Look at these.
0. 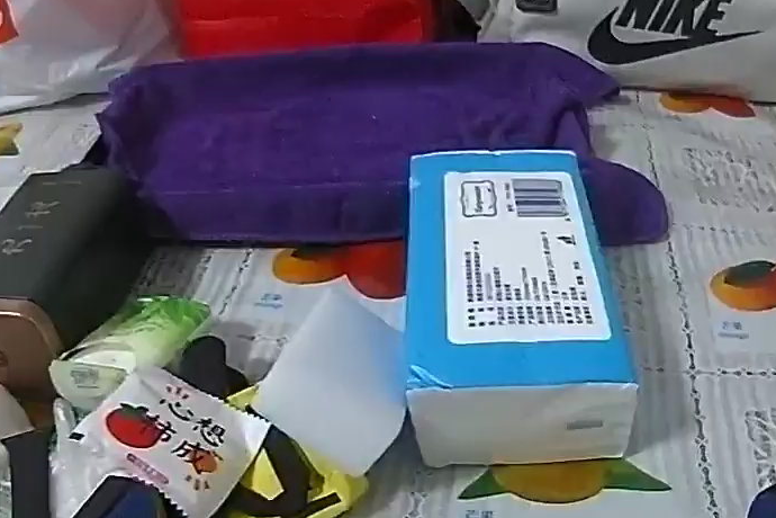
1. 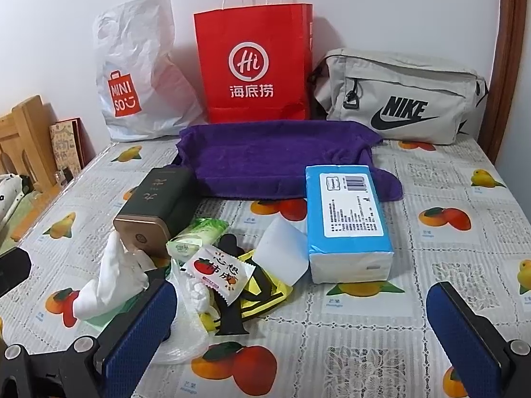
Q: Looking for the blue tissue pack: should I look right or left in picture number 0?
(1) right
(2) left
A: (1) right
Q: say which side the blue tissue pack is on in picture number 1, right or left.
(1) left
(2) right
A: (2) right
